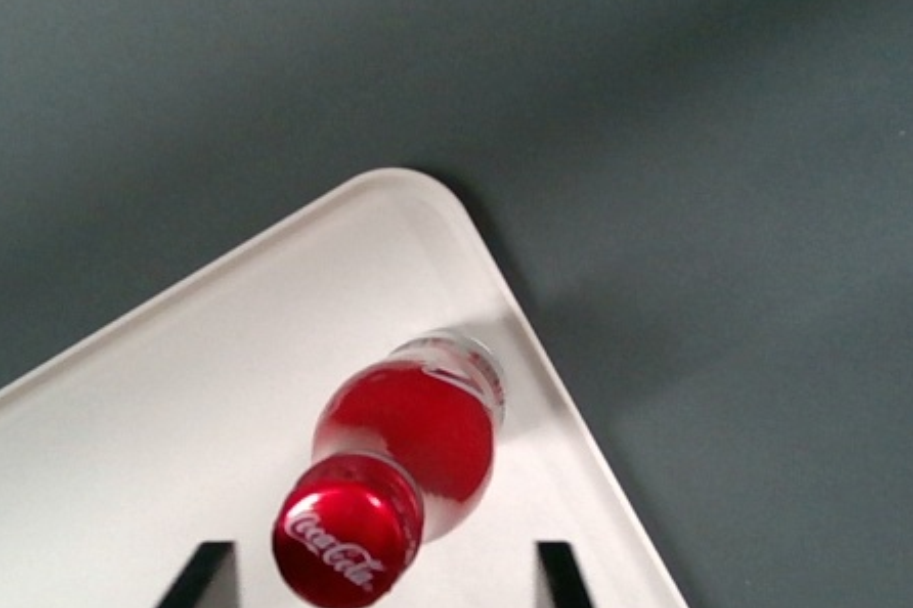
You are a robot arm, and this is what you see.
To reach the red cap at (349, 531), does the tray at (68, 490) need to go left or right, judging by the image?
right
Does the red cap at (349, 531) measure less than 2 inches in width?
yes
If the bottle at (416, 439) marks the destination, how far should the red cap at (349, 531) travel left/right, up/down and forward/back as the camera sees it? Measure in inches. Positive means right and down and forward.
(0.5, -0.4, 2.0)
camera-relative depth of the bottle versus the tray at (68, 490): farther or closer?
closer
